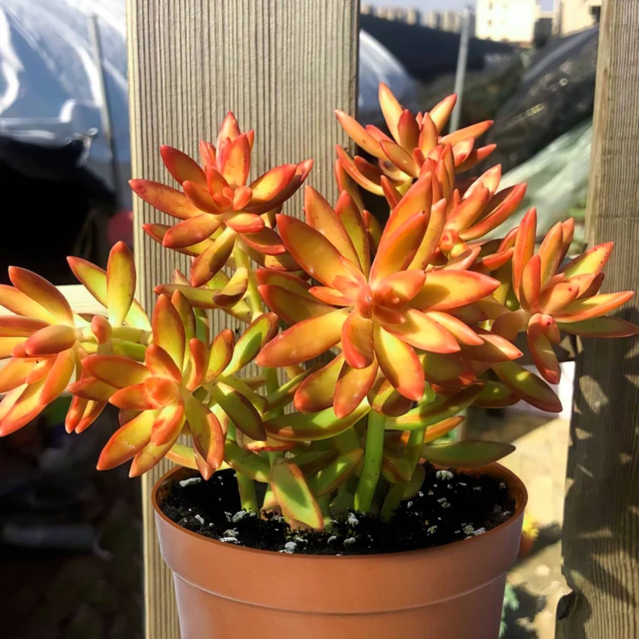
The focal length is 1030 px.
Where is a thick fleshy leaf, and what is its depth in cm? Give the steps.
Position in the image: (312, 424)
Endpoints: (266, 431), (370, 409)
Size in the image = sqrt((370 - 266)^2 + (431 - 409)^2) = 106 px
Real size: about 3.3 cm
Distance from the camera = focal length * real size / size in the image = 1030 * 3.3 / 106 = 32.1 cm
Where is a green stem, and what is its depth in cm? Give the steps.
Position in the image: (370, 462)
Endpoints: (363, 511), (379, 413)
Size in the image = sqrt((379 - 363)^2 + (511 - 413)^2) = 99 px
Real size: about 3.2 cm
Distance from the camera = focal length * real size / size in the image = 1030 * 3.2 / 99 = 33.3 cm
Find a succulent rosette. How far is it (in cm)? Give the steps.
Position in the image: (373, 305)
Endpoints: (259, 271), (518, 355)
Size in the image = sqrt((518 - 259)^2 + (355 - 271)^2) = 272 px
Real size: about 7.7 cm
Distance from the camera = focal length * real size / size in the image = 1030 * 7.7 / 272 = 29.2 cm
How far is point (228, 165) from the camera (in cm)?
32.7
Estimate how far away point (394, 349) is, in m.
0.287
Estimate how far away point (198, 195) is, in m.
0.318
